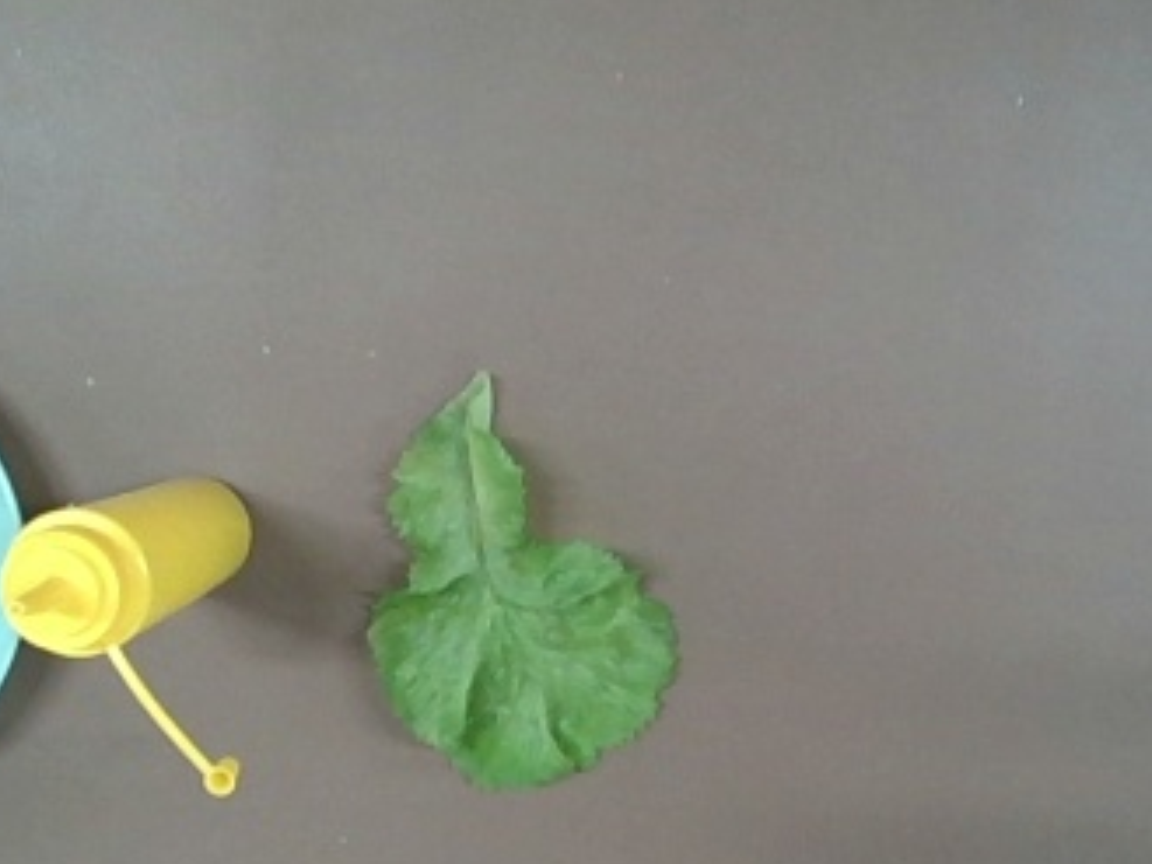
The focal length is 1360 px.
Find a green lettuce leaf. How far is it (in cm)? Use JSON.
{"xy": [526, 655], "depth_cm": 56.2}
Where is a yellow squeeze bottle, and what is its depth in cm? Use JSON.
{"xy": [92, 575], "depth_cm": 41.4}
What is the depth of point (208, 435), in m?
0.557
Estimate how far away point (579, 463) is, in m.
0.557
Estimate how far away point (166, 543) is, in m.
0.456
